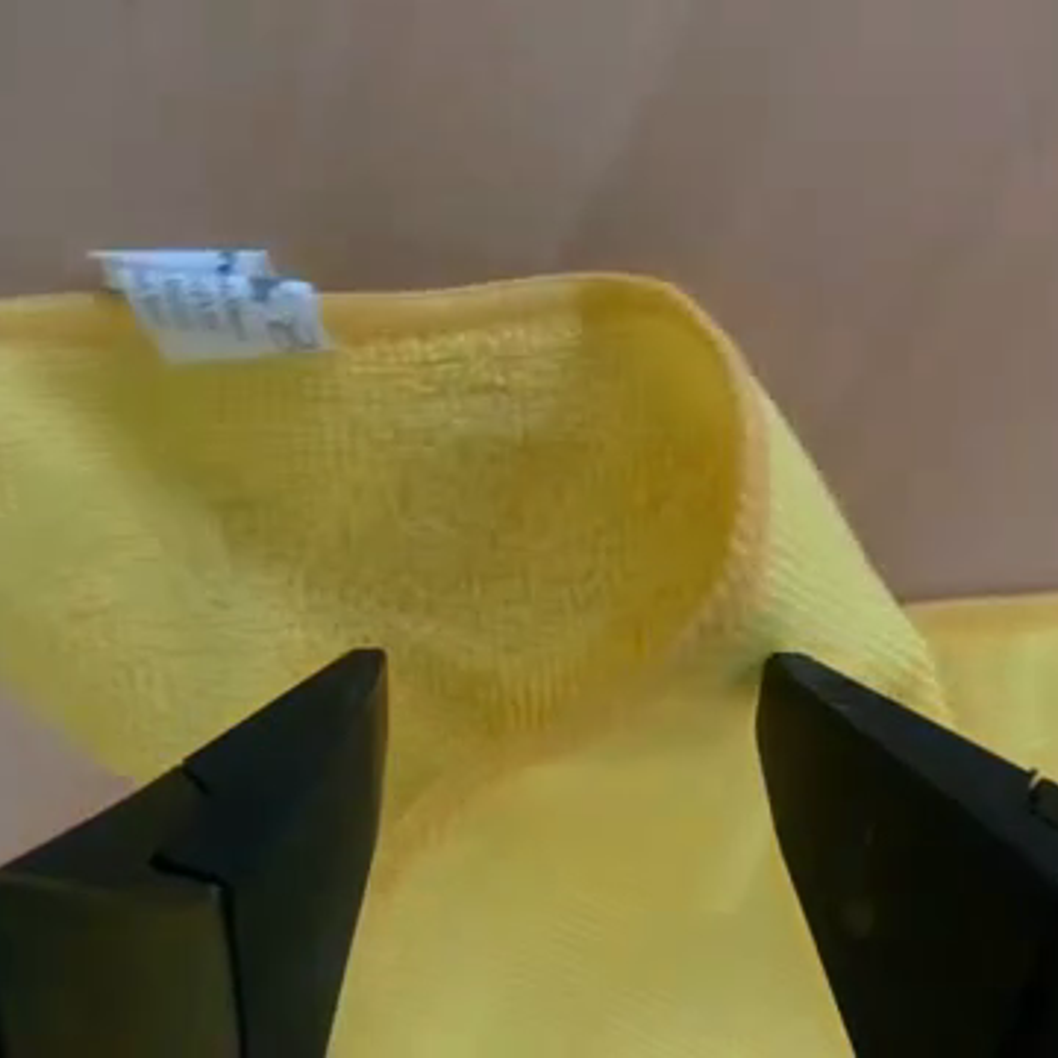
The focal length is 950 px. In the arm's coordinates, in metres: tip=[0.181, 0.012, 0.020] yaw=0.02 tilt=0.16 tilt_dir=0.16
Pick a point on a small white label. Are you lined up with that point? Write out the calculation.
Small white label: pixel (210, 301)
Spot straight below the gripper: (544, 624)
Offset right in the image ≈ -0.041 m
Offset up in the image ≈ 0.044 m
Image right, in the arm's axes = (cos(yaw), sin(yaw)) = (cos(0.02), sin(0.02)) = (1.000, 0.020)
Image up, in the arm's axes = (-sin(yaw), cos(yaw)) = (-0.020, 1.000)
Move = offset right * image right + offset up * image up = -0.041 * (1.000, 0.020) + 0.044 * (-0.020, 1.000) = (-0.042, 0.043) m
Target = tip + move = (0.181, 0.012) + (-0.042, 0.043) = (0.139, 0.055) m
Length of the move = sqrt((-0.042)^2 + 0.043^2) = 0.060 m
Lined up (within 0.02 m)? 0.060 >= 0.02, so no
